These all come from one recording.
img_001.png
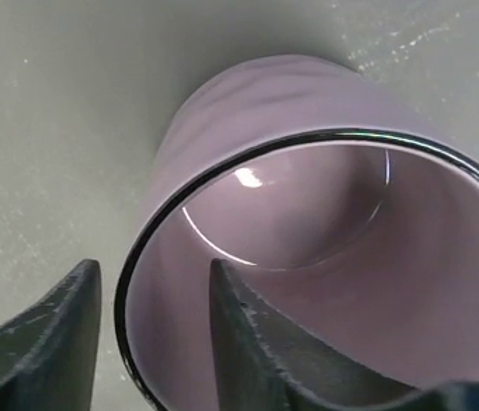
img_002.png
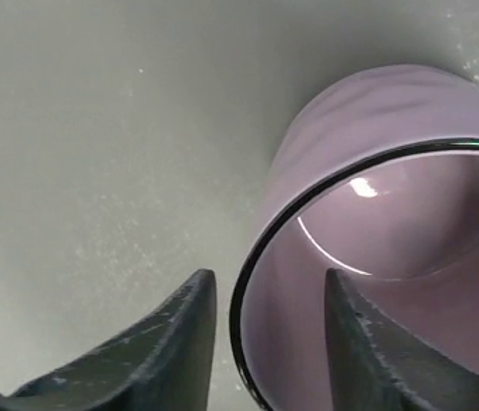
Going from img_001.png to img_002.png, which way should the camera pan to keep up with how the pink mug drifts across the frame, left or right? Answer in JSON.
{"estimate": "right"}
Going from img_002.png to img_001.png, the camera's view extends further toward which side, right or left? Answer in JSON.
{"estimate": "right"}
